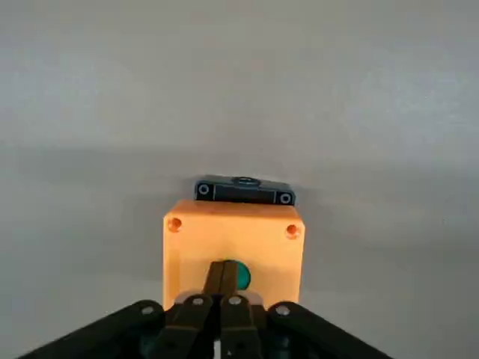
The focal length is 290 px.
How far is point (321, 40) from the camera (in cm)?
21.1
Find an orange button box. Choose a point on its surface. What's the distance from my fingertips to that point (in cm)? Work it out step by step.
Where the fingertips would meet: pixel (225, 277), depth ≈ 15.6 cm
Orange button box: pixel (233, 251), depth ≈ 15.9 cm
Ahead = object depth - fingertip depth = 15.9 - 15.6 = 0.3 cm
Right of the fingertips ≈ 0.4 cm
Down from the fingertips ≈ -1.3 cm
Straight-line distance = sqrt(ahead^2 + right^2 + down^2) = sqrt(0.3^2 + 0.4^2 + (-1.3)^2) = 1.4 cm
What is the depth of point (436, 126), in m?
0.218
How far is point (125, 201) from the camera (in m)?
0.236
